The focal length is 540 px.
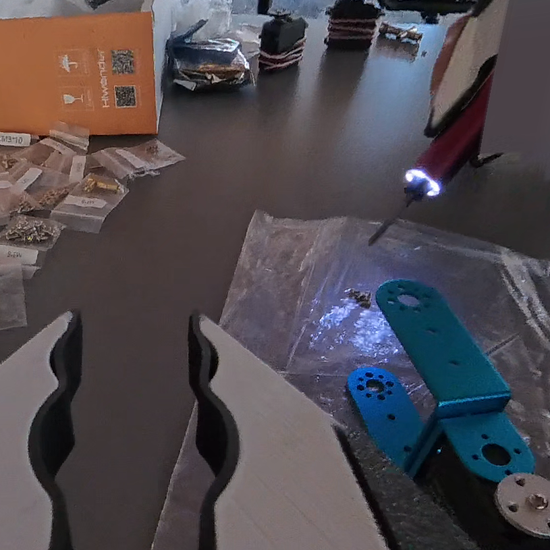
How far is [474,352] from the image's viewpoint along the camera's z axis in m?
0.22

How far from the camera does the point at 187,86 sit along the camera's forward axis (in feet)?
1.69

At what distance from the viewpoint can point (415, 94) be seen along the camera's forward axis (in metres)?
0.55

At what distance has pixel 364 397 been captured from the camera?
0.26m

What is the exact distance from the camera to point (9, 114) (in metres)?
0.43
